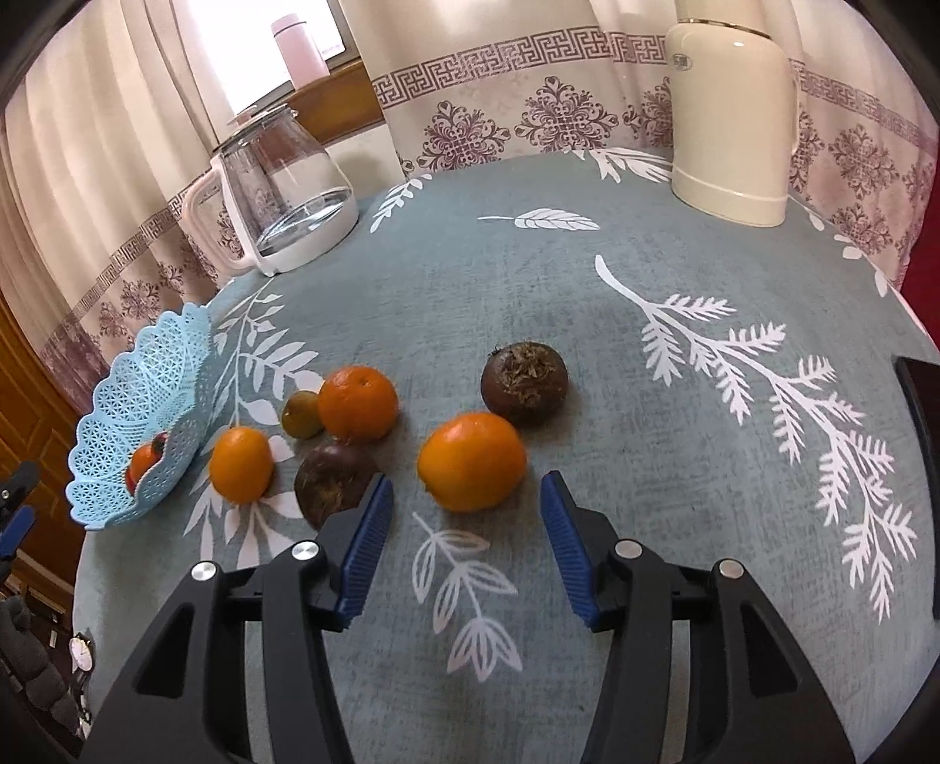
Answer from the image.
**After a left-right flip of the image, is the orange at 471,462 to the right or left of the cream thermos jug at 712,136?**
right

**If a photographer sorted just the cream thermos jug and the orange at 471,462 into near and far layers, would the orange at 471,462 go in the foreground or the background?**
the foreground

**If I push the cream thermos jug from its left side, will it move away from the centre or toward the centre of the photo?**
away from the centre

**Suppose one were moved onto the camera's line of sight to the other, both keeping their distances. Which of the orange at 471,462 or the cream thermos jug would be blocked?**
the cream thermos jug

